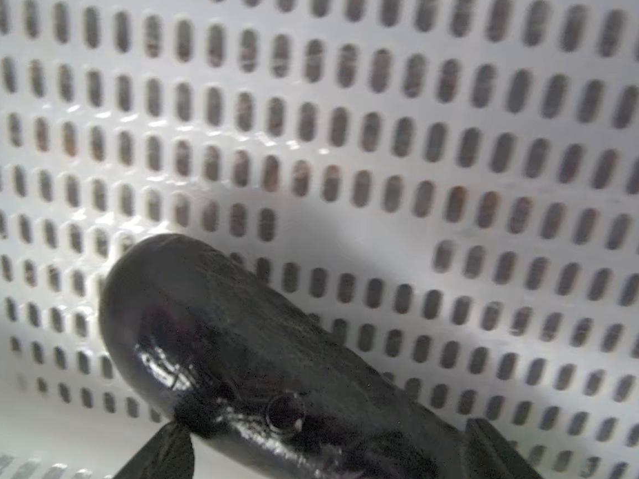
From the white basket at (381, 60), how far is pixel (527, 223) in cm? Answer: My estimate is 6.5 cm.
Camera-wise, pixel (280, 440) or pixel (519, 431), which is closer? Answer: The nearer one is pixel (280, 440).
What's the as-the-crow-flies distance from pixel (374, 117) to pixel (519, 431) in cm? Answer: Best guess: 11.8 cm.
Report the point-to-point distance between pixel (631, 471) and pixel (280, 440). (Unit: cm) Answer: 13.5 cm or so.
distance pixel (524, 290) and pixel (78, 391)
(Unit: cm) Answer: roughly 17.7 cm
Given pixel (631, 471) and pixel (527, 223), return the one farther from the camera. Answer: That would be pixel (631, 471).
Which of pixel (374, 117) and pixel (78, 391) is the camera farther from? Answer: Pixel (78, 391) is deeper.
